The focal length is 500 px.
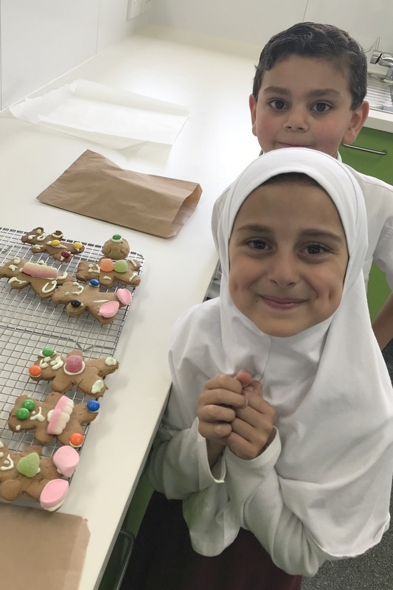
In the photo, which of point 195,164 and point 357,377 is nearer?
point 357,377

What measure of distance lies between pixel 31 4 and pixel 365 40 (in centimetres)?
156

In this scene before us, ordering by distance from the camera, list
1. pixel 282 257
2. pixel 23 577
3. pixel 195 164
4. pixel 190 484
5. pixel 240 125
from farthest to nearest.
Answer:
pixel 240 125 → pixel 195 164 → pixel 190 484 → pixel 282 257 → pixel 23 577

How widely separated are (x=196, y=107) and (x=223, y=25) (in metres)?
0.95

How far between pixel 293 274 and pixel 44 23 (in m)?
1.29

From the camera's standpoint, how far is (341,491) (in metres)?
0.69

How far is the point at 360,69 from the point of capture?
1021 mm

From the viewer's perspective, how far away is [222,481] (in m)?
0.69

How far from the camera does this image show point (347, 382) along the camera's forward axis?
682 millimetres

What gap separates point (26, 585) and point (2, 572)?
28 mm

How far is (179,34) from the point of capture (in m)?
2.40

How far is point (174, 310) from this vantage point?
2.84ft

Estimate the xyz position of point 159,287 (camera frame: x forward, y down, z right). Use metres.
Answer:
(0.91, -0.01, -0.07)

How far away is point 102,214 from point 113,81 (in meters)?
0.89

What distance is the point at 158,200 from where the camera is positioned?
1.13 meters

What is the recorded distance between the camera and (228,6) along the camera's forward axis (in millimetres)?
2324

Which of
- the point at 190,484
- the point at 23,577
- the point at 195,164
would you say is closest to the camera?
the point at 23,577

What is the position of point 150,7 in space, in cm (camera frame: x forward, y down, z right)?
(239, -138, -22)

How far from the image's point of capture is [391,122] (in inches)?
64.5

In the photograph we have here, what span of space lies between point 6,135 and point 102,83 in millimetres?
559

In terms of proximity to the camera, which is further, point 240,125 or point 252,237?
point 240,125

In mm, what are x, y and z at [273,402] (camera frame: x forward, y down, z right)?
(717, 155, 111)

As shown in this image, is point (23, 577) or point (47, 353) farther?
point (47, 353)
